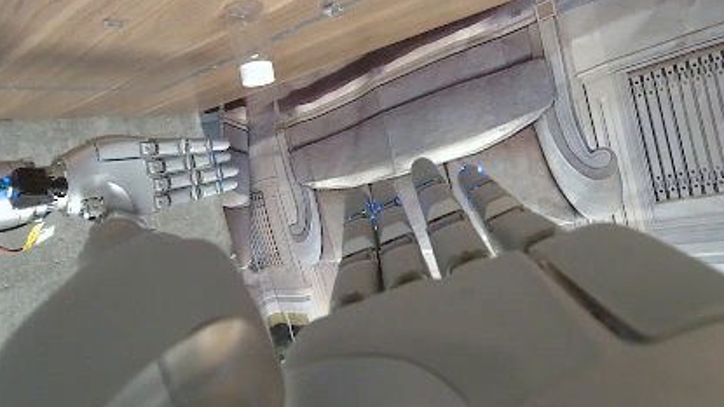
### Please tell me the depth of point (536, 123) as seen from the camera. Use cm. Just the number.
64.2

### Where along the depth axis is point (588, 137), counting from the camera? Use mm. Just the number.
614

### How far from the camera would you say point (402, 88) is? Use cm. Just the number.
73.2

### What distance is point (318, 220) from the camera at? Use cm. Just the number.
90.9

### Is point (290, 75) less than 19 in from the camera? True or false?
False.

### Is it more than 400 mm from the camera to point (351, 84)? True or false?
True.

